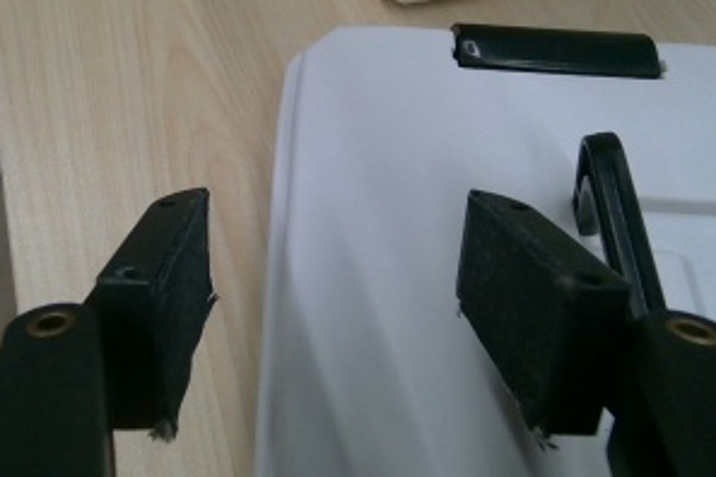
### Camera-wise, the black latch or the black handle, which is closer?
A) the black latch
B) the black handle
B

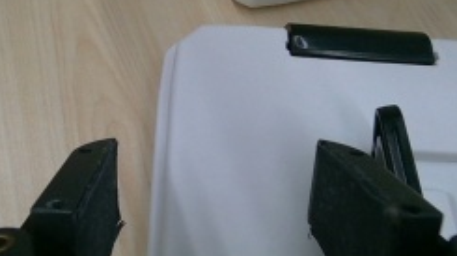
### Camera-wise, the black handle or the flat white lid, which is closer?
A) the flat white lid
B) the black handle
B

